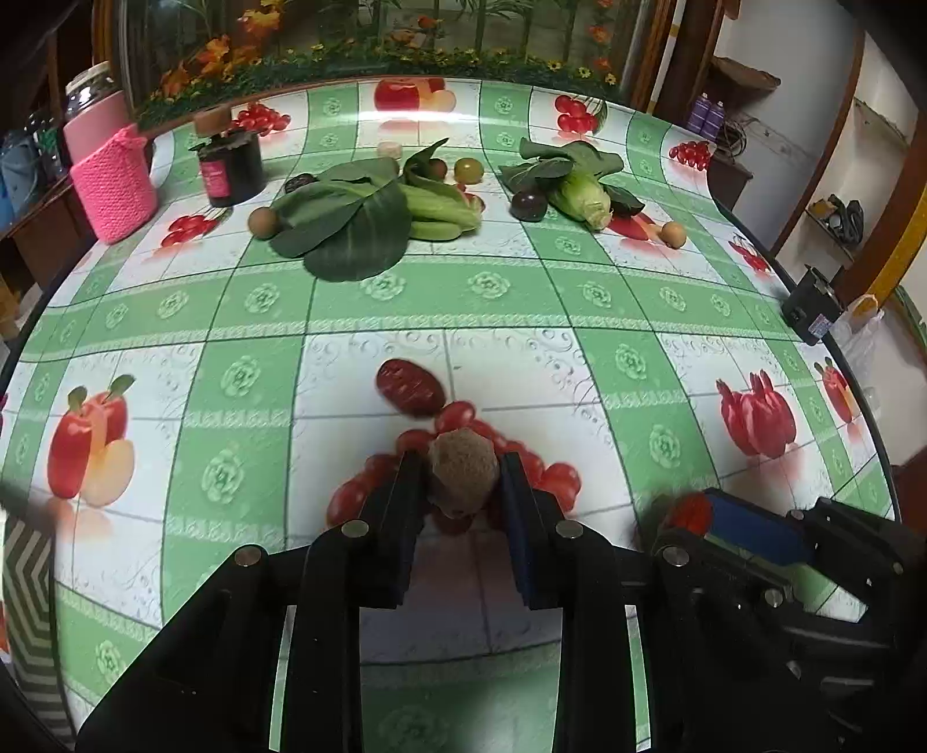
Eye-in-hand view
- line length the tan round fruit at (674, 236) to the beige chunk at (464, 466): 28 centimetres.
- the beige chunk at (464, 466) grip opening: 2 centimetres.
